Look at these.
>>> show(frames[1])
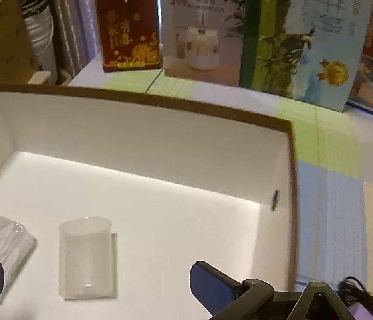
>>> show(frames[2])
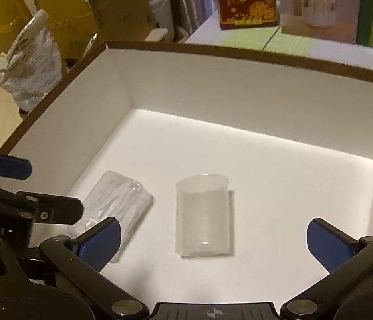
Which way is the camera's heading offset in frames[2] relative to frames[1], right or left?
left

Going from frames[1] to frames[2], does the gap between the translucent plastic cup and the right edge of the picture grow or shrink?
shrink

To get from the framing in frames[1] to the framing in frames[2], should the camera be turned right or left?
left

